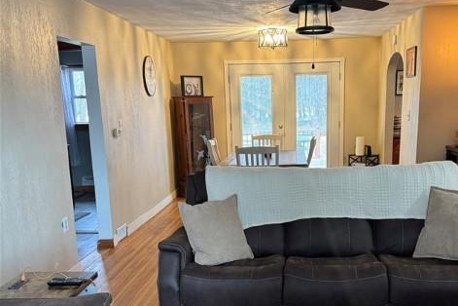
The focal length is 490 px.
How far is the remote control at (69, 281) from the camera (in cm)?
272.1
